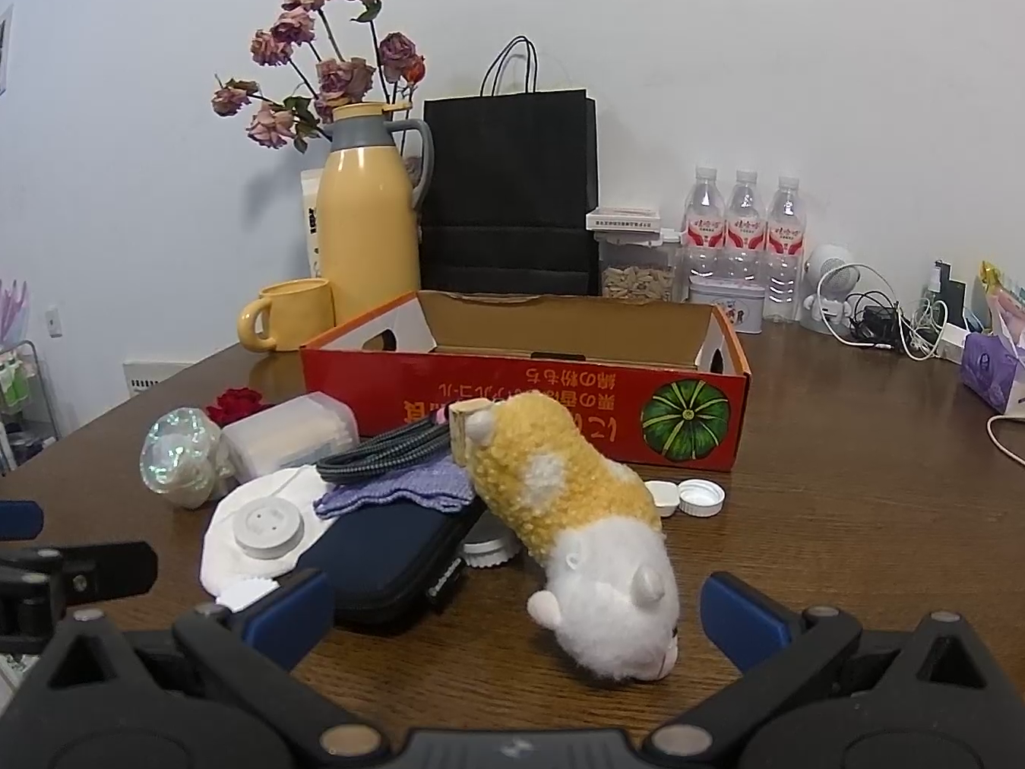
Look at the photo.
From which side of the photo should a sideways-moving cover start so that the yellow mug stays visible longer than the plush hamster, right or left?
a) left
b) right
=> b)
After a horizontal flip of the image, would the plush hamster sit on the left side of the yellow mug?
a) yes
b) no
=> a)
